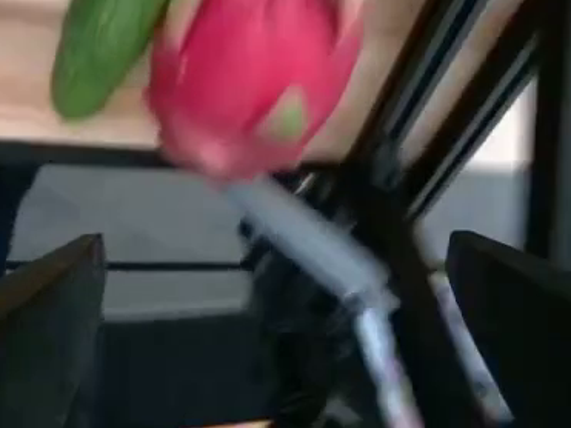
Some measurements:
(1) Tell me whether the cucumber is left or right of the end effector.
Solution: left
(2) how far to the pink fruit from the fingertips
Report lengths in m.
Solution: 0.107 m
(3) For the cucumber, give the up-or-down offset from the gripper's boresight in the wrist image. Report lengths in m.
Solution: up 0.040 m
